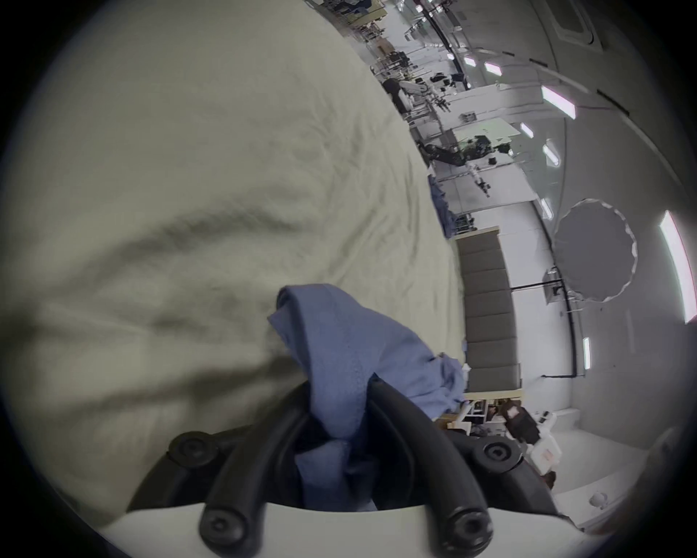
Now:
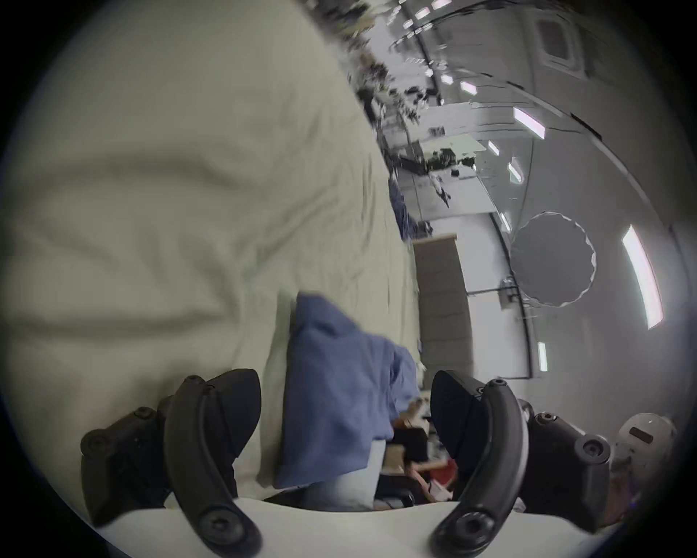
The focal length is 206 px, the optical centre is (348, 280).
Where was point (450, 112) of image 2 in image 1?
[478, 96]
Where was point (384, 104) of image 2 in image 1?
[412, 93]
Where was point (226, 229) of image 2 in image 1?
[293, 277]
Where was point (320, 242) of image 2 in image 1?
[375, 266]
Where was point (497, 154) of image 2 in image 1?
[531, 136]
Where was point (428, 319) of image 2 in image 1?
[473, 317]
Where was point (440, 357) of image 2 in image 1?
[484, 358]
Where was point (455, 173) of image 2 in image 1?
[492, 161]
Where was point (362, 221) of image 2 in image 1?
[410, 230]
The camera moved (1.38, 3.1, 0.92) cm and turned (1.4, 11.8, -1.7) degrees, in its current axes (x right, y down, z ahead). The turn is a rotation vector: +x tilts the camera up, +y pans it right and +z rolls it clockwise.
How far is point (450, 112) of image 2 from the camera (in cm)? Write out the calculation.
Same point in image 1: (478, 96)
Lens distortion: too large to triangulate
Depth: about 417.1 cm
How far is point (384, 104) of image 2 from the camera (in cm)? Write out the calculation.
Same point in image 1: (412, 93)
Lens distortion: too large to triangulate
Depth: about 305.0 cm
